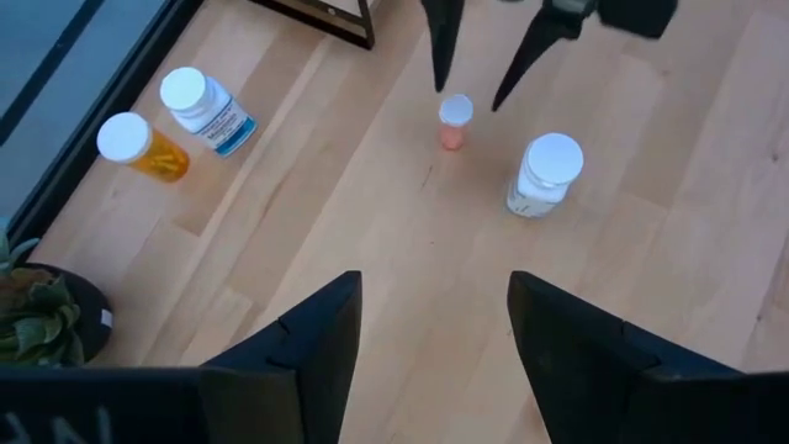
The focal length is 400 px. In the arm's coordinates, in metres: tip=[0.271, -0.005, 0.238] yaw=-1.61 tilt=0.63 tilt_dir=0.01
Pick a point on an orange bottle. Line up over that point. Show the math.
Orange bottle: pixel (141, 146)
Going straight down, the gripper lands at: (421, 326)
Gap right in the picture ≈ -0.235 m
Gap up in the picture ≈ 0.145 m
Picture right, in the arm's axes = (cos(yaw), sin(yaw)) = (cos(-1.61), sin(-1.61)) = (-0.039, -0.999)
Picture up, in the arm's axes = (-sin(yaw), cos(yaw)) = (0.999, -0.039)
Move = gap right × picture right + gap up × picture up = -0.235 × (-0.039, -0.999) + 0.145 × (0.999, -0.039) = (0.154, 0.229) m
New position = tip + move = (0.271, -0.005) + (0.154, 0.229) = (0.425, 0.224) m
Distance to move = √(0.154² + 0.229²) = 0.276 m
Lined up already (within 0.02 m)? 0.276 ≥ 0.02, so no
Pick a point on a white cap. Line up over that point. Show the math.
White cap: pixel (455, 121)
Going straight down, the gripper lands at: (421, 326)
Gap right in the picture ≈ 0.029 m
Gap up in the picture ≈ 0.157 m
Picture right, in the arm's axes = (cos(yaw), sin(yaw)) = (cos(-1.61), sin(-1.61)) = (-0.039, -0.999)
Picture up, in the arm's axes = (-sin(yaw), cos(yaw)) = (0.999, -0.039)
Move = gap right × picture right + gap up × picture up = 0.029 × (-0.039, -0.999) + 0.157 × (0.999, -0.039) = (0.156, -0.035) m
New position = tip + move = (0.271, -0.005) + (0.156, -0.035) = (0.427, -0.040) m
Distance to move = √(0.156² + (-0.035)²) = 0.160 m
Lined up already (within 0.02 m)? 0.160 ≥ 0.02, so no
